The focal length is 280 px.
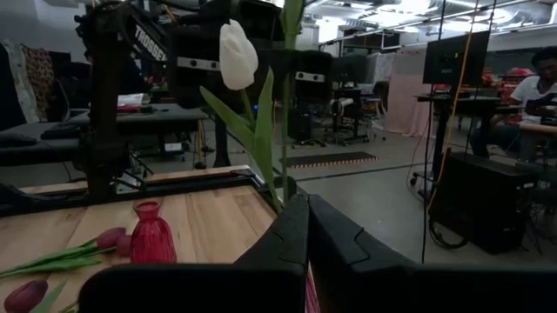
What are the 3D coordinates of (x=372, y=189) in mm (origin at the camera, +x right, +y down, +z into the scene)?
(884, 316, 2746)

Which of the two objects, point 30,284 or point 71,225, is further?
point 71,225

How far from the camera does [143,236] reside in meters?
0.40

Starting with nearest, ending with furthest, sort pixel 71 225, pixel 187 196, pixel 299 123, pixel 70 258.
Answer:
pixel 70 258, pixel 71 225, pixel 187 196, pixel 299 123

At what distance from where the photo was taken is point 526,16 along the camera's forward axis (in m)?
4.52

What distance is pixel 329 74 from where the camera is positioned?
0.34 metres

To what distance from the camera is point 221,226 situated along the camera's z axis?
0.56 meters

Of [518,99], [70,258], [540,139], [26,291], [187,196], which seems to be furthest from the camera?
[518,99]

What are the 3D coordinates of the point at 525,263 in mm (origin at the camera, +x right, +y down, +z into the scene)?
(1506, 652, 1730)

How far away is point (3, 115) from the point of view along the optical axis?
3527mm

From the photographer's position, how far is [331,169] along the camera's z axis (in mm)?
3279

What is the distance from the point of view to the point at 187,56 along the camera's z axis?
27.3 cm

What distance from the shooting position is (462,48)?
2.15m

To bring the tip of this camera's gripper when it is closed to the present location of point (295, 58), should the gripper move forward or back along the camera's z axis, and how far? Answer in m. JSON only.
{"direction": "forward", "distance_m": 0.133}

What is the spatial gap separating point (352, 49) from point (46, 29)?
5142mm

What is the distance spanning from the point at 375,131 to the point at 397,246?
11.014ft

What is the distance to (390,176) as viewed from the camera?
3114mm

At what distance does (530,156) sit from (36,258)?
2.70 metres

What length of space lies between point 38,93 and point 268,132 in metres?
5.83

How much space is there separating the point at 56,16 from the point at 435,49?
5535 mm

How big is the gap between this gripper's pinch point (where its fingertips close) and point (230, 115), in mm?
135

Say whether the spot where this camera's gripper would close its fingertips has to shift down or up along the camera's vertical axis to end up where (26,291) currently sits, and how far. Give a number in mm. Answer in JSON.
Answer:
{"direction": "down", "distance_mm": 142}

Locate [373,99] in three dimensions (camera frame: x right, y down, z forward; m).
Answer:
(1.495, -0.933, 4.556)

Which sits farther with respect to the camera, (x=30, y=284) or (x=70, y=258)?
(x=70, y=258)

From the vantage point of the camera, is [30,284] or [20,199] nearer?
[30,284]

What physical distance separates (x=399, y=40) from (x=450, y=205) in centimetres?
412.8

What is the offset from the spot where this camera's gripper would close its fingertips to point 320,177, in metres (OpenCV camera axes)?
(0.414, 0.199, 2.924)
